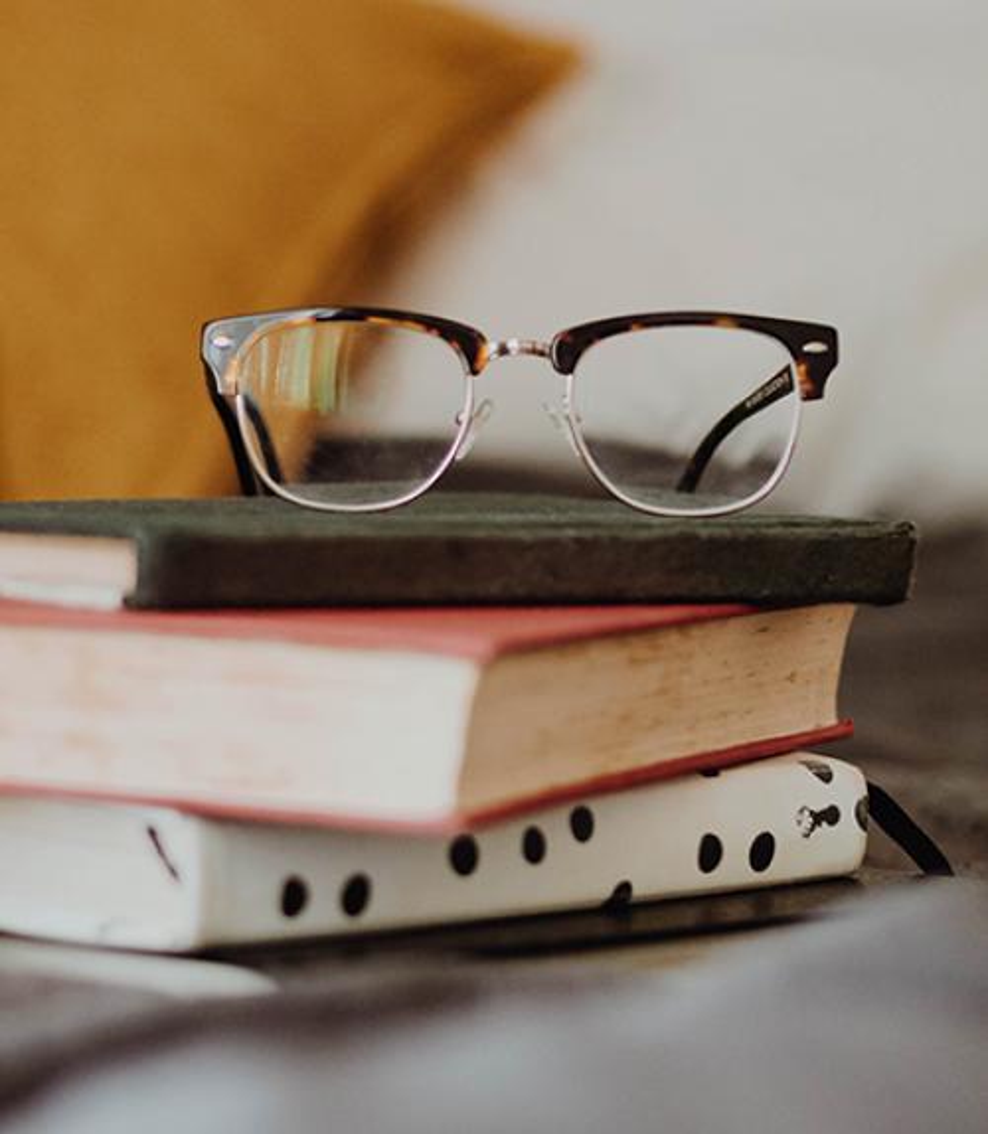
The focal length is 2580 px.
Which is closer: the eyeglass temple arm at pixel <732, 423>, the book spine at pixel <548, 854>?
book spine
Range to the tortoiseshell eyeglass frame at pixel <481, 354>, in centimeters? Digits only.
58.6
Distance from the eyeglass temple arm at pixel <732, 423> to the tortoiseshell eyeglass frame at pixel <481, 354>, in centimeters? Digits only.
8.8
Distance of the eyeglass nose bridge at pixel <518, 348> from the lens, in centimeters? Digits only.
59.5
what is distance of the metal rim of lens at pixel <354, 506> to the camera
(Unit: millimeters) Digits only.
565
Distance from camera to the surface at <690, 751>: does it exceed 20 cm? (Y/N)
Y
